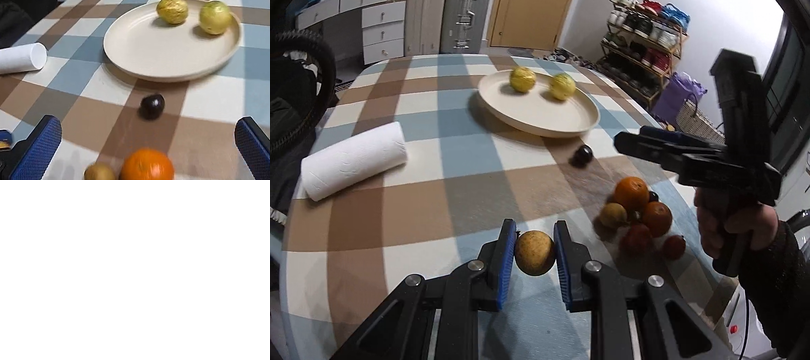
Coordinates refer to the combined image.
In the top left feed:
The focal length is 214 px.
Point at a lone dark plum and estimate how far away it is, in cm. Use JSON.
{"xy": [152, 106], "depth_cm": 22.1}
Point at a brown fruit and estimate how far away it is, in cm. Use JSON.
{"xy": [100, 177], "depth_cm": 15.8}
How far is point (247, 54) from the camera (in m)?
0.280
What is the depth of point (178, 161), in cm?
18.4
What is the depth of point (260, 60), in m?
0.266
